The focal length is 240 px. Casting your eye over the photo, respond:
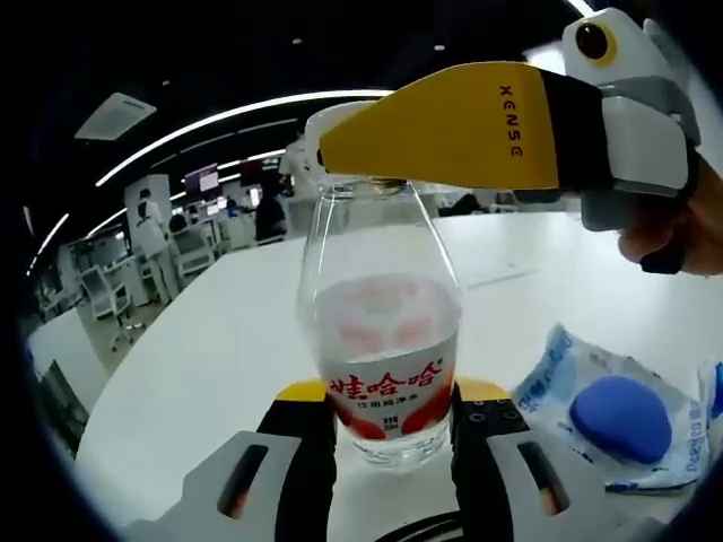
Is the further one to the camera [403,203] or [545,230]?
[545,230]

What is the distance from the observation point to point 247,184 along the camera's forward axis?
2493 mm

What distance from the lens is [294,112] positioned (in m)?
3.613

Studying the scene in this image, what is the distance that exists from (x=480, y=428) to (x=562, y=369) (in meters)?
0.154

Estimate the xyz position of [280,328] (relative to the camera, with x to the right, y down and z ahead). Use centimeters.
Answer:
(-13.9, 6.5, 29.0)

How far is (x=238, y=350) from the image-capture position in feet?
0.801

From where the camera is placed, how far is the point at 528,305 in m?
0.285

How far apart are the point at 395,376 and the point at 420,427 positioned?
0.036 metres

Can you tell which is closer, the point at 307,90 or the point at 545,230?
the point at 545,230

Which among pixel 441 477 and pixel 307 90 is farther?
pixel 307 90

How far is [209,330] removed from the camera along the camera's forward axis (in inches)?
11.26

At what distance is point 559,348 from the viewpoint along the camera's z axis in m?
0.167

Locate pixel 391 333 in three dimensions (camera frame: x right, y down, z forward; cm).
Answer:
(0.2, 1.7, 7.3)

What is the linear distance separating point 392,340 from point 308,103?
16.407 feet

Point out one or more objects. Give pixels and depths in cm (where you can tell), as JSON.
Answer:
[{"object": "clear bottle", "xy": [379, 339]}, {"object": "table", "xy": [215, 350], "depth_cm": 24.1}, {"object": "packet", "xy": [615, 412]}]

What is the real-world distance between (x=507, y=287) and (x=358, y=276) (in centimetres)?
33.0

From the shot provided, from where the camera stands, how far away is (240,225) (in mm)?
2572

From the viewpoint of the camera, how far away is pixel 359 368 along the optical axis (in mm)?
73
